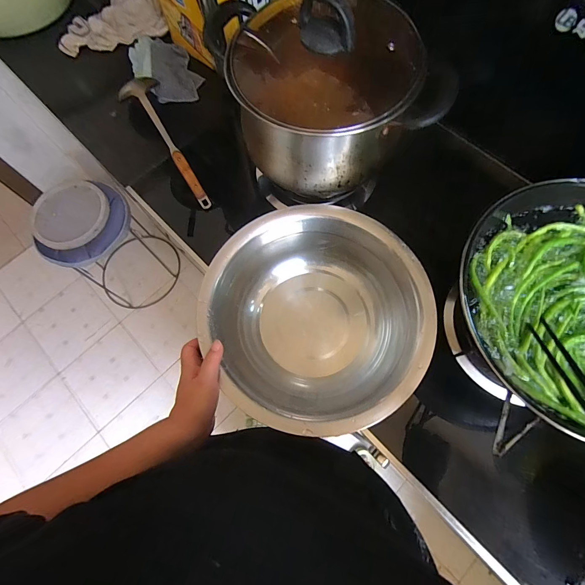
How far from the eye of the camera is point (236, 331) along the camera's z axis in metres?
0.47

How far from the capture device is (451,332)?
0.50m

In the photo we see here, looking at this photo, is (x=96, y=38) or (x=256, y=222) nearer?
(x=256, y=222)

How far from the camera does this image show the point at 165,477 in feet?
1.17

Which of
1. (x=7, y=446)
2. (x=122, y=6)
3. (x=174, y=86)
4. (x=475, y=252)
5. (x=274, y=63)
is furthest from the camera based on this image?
(x=7, y=446)

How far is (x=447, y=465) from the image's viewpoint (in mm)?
650

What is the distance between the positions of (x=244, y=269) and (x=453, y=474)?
0.58 metres

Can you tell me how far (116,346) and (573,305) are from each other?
146.9 cm

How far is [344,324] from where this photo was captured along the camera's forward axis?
19.78 inches

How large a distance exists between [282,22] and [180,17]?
334mm

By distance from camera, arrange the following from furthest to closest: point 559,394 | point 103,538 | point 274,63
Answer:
1. point 274,63
2. point 559,394
3. point 103,538

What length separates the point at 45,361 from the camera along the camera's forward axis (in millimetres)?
1360

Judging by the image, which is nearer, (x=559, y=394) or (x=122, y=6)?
(x=559, y=394)

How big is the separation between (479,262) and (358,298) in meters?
0.17

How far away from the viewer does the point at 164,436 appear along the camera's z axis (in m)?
0.35

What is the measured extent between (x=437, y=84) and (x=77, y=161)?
1.55 meters

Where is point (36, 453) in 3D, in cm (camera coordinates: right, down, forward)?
(-96.3, 60.7, 121.1)

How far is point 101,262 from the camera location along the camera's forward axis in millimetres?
1444

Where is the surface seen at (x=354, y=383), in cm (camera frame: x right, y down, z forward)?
(8.6, 12.5, 44.1)

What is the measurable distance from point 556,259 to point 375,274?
229mm

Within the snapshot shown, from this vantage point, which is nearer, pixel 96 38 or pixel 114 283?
pixel 96 38

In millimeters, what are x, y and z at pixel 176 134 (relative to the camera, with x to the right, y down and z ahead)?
(-408, -554, 1129)

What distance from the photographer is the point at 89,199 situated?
1058 mm
